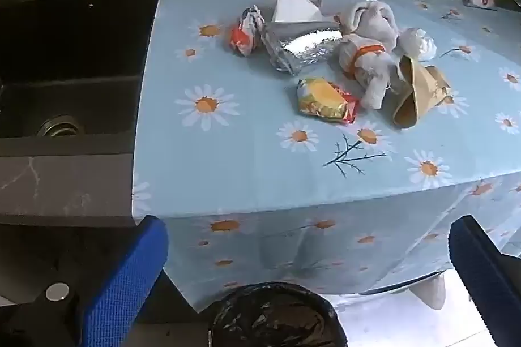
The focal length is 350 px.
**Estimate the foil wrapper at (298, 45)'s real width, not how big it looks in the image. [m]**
Somewhere near 0.053 meters.

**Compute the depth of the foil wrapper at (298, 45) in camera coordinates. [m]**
About 0.374 meters from the camera.

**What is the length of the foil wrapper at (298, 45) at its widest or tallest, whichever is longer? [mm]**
80 millimeters, roughly.

